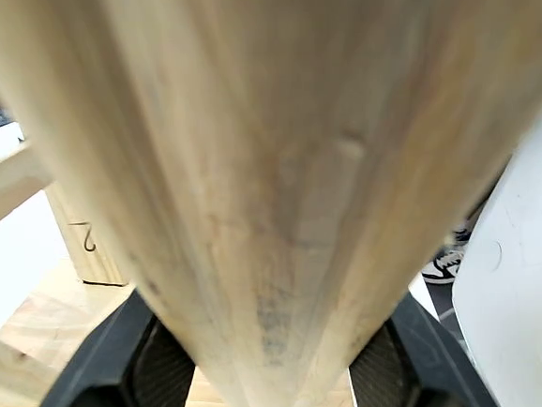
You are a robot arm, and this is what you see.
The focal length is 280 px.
Query: please estimate depth for the spot at (404, 337)
Result: approximately 5.9 cm
Query: Which one is more in the foreground, the spot at (265, 376) or the spot at (389, 161)?
Result: the spot at (389, 161)
Query: Give the depth of the spot at (400, 53) relative to the camera.
Result: approximately 3.6 cm
Query: What's the camera's distance to the spot at (107, 333)?
Result: approximately 6.1 cm
Query: What's the z-distance of the spot at (250, 366) from the camera?
Result: approximately 7.0 cm
Query: Measure the straight-line distance from the spot at (404, 337) to the spot at (250, 366).
Result: approximately 3.8 cm
Query: I'm wondering how far the spot at (107, 333) is from the spot at (265, 376).
Result: approximately 4.1 cm
